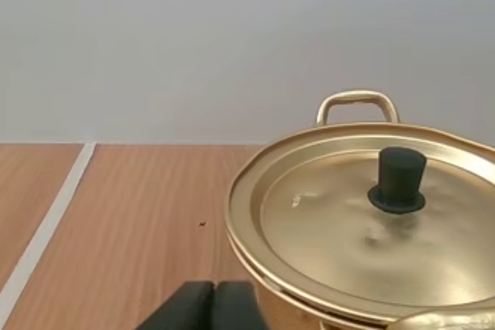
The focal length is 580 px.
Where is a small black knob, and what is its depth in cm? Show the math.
Location: (397, 178)
Endpoints: (394, 214), (399, 147)
Size in pixels = sqrt((399 - 394)^2 + (214 - 147)^2) = 67 px
Actual size ≈ 3.2 cm
Depth = focal length * actual size / size in pixels = 580 * 3.2 / 67 = 27.7 cm
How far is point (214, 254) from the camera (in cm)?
36.6
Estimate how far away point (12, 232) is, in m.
0.384
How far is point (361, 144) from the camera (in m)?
0.337
